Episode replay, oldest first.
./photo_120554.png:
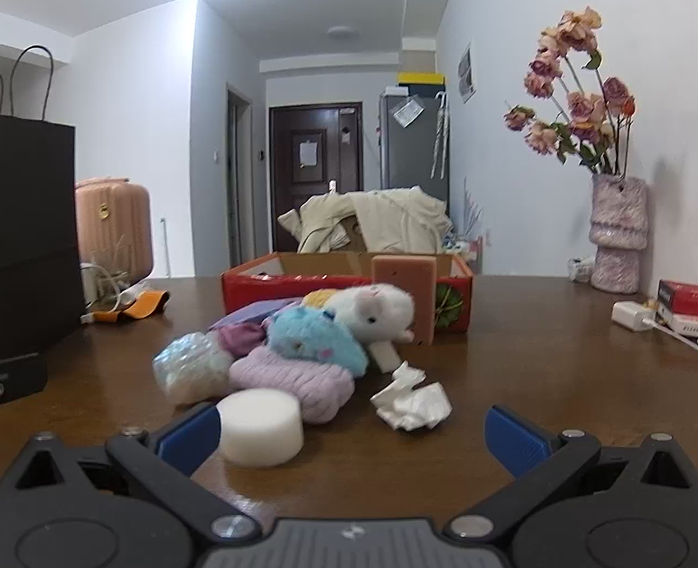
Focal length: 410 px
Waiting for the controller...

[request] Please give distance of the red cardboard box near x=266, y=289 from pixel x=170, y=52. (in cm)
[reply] 312.0 cm
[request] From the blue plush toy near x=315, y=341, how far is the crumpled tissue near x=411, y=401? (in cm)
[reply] 8.9 cm
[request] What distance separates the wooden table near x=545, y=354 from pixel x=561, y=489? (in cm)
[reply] 39.6 cm
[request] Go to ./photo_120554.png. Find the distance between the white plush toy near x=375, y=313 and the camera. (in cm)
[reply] 33.4 cm
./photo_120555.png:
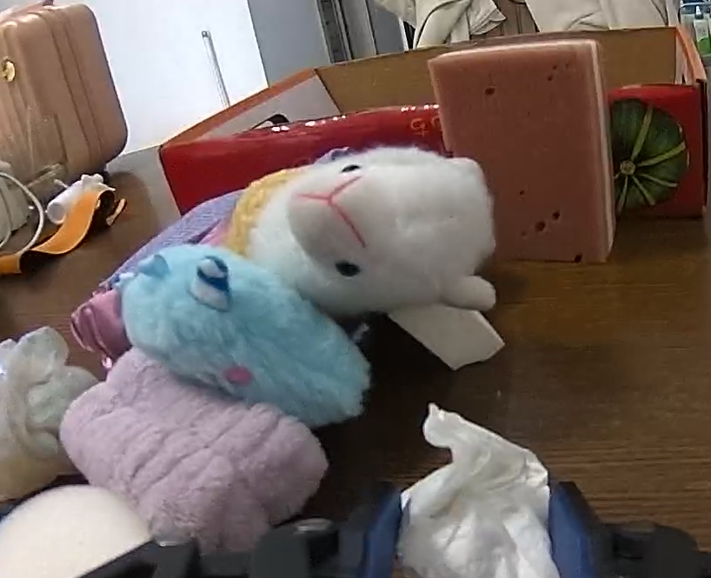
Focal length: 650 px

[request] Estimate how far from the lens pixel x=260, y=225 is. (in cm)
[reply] 20.5 cm
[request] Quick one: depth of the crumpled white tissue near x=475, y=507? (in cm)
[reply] 13.3 cm
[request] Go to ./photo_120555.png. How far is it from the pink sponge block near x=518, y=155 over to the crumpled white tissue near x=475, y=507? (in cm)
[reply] 18.2 cm
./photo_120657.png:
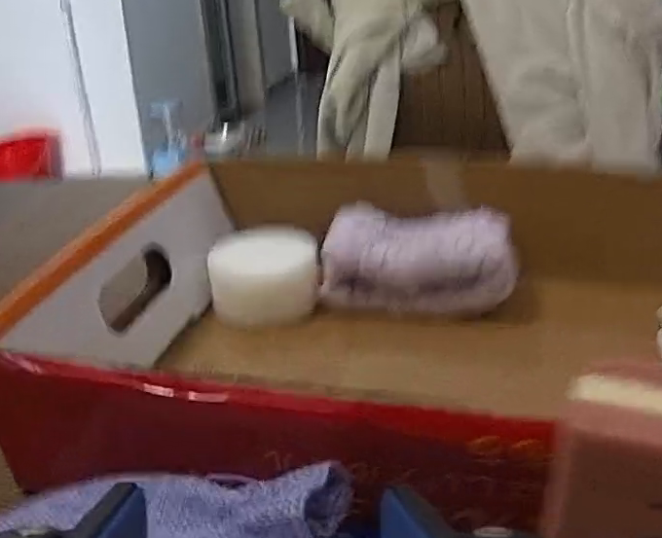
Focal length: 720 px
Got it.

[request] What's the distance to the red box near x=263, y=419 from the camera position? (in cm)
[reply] 20.9 cm
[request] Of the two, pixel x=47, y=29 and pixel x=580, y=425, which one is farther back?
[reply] pixel x=47, y=29
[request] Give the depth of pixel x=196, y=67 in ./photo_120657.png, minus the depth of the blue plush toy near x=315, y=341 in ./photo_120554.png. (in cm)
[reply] 302.3 cm
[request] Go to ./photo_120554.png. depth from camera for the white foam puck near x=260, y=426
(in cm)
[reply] 24.1 cm
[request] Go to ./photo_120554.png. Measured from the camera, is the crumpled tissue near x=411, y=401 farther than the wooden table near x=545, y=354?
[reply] no
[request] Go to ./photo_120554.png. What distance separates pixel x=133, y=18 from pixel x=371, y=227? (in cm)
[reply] 309.9 cm
